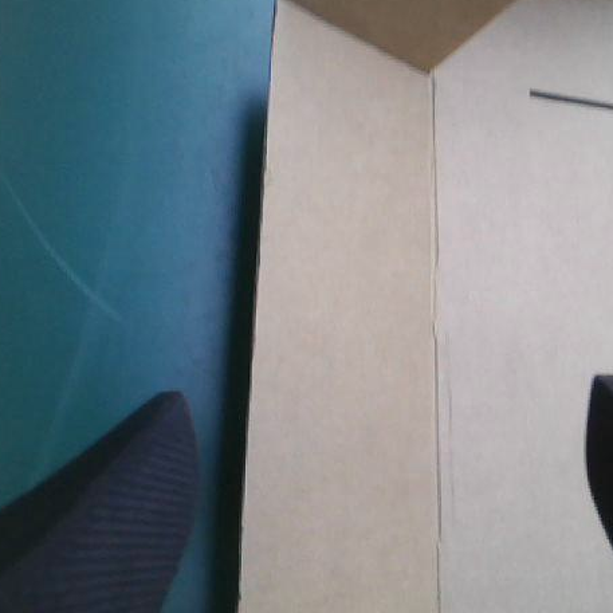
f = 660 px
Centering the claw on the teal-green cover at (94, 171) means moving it 121 millimeters to the left and 7 millimeters up.
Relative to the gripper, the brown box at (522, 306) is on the right.
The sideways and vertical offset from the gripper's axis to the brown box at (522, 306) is 71 millimeters to the right and 70 millimeters down.
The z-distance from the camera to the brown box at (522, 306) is 336 millimeters.
